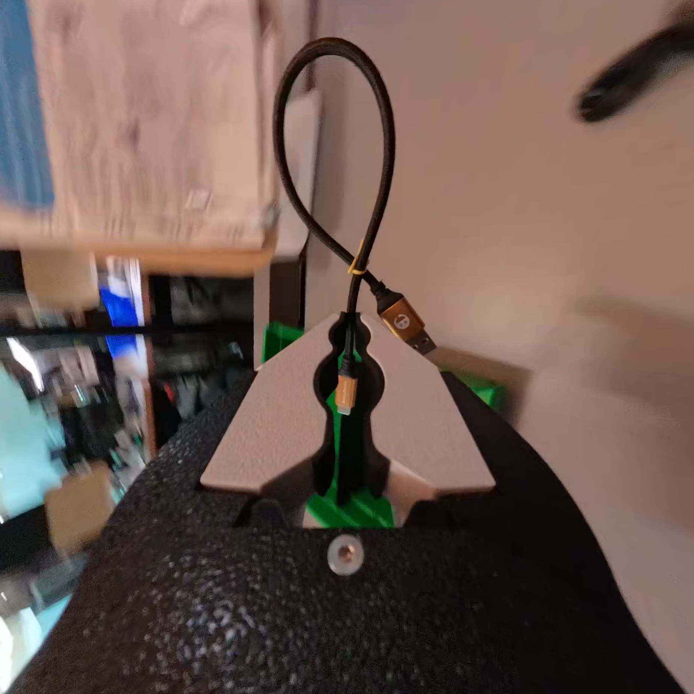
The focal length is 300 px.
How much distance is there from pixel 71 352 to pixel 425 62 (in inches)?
100.46

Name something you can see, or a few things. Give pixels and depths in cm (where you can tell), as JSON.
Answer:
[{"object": "larger gold USB plug", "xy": [407, 328], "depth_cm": 14.4}, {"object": "small gold plug", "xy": [345, 396], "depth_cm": 14.0}, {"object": "short black braided cable", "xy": [387, 115]}]

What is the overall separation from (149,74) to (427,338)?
438 mm

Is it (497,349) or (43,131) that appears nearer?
(497,349)

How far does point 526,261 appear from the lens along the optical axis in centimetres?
27.6

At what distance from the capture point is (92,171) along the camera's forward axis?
1.105ft

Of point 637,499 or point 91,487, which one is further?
point 91,487

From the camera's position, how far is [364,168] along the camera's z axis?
401mm

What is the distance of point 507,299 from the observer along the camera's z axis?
29.0 cm

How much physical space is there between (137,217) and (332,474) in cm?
40.9

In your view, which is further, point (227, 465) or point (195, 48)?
point (195, 48)

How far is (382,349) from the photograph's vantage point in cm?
10.7

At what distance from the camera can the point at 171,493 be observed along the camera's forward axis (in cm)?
6.3

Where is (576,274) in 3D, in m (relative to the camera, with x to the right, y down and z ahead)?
(0.192, -0.060, 0.250)

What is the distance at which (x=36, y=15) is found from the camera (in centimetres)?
30.5

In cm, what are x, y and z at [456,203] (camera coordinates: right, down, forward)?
(11.6, -15.1, 31.8)

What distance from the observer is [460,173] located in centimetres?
31.3

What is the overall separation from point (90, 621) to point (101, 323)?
196.9cm
